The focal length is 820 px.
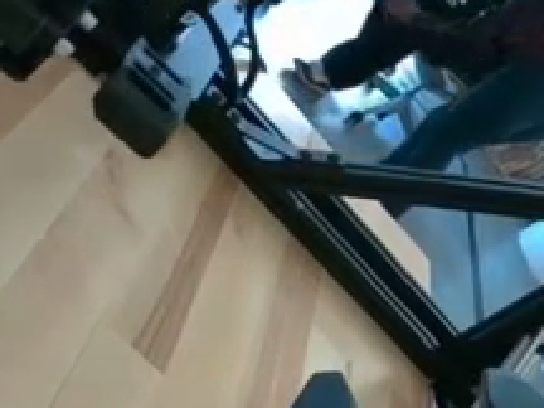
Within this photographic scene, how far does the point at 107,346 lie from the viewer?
386 millimetres

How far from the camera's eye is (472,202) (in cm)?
56.8

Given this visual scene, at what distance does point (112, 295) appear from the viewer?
41.1 cm

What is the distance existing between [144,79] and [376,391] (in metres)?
0.320

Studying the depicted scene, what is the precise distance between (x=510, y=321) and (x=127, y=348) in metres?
0.340

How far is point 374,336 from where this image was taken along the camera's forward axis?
0.624 m

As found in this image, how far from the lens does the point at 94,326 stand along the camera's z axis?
15.30 inches

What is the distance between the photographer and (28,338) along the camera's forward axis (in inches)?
13.93

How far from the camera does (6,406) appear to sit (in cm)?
32.3

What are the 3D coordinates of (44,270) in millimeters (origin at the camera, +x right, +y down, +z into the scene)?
(-105, 32, 385)

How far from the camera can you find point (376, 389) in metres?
0.573

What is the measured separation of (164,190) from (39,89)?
0.092 meters

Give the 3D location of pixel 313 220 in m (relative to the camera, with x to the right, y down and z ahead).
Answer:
(0.032, 0.013, 0.606)

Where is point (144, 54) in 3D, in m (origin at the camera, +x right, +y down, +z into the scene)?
(-0.054, -0.063, 0.362)

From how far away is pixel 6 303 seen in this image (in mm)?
356
